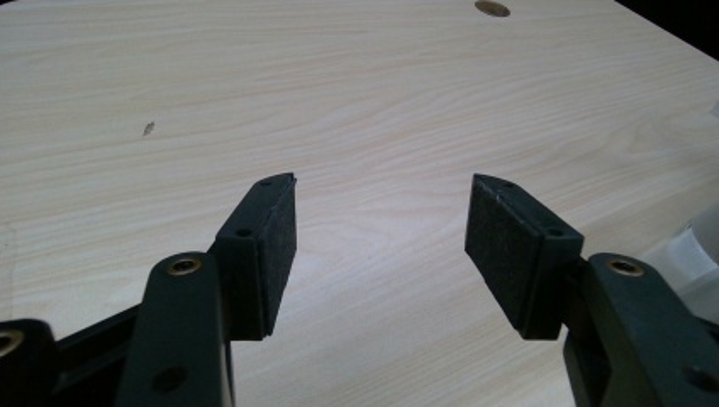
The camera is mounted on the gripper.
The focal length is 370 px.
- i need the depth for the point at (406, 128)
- ~31.5 cm
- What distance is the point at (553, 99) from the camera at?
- ~37.8 cm
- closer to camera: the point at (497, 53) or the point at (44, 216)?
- the point at (44, 216)
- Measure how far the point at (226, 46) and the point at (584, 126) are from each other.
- ~35.5 cm
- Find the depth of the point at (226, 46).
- ~35.3 cm
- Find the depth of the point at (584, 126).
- ~35.6 cm
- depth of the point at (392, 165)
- ~28.5 cm
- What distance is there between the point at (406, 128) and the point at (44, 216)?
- ~25.8 cm
